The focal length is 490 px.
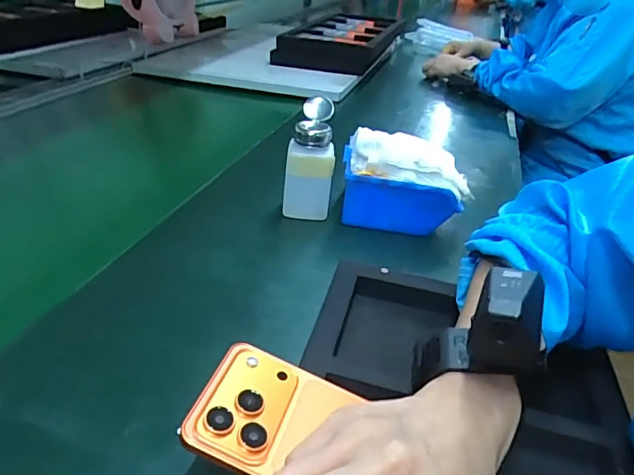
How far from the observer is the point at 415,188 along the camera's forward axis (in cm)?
52.3

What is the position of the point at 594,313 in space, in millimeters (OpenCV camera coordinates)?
(181, 49, 321)

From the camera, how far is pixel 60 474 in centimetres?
28.9

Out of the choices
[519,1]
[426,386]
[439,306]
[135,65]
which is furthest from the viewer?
[519,1]

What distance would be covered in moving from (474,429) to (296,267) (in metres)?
0.264

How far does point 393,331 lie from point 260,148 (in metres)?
0.415

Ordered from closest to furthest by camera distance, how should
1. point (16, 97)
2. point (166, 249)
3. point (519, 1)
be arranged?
point (166, 249), point (16, 97), point (519, 1)

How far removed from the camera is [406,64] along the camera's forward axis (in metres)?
1.320

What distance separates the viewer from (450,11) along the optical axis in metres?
2.324

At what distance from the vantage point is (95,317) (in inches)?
15.12

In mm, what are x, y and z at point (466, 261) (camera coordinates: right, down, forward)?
(113, 18, 374)

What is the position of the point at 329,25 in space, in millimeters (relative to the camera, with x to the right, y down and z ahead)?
(31, -529, 1213)

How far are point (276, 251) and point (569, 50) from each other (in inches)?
29.92

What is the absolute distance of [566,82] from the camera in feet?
2.977

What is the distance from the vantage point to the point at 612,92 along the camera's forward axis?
927mm

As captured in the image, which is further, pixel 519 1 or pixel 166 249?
pixel 519 1

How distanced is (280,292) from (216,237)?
0.334 ft

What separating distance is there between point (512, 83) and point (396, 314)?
71.9 centimetres

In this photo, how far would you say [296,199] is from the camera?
54.6 cm

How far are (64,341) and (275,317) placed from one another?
0.524 feet

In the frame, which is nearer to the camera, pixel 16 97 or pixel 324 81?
pixel 16 97

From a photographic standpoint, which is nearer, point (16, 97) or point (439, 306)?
point (439, 306)

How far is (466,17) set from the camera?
2.349 m
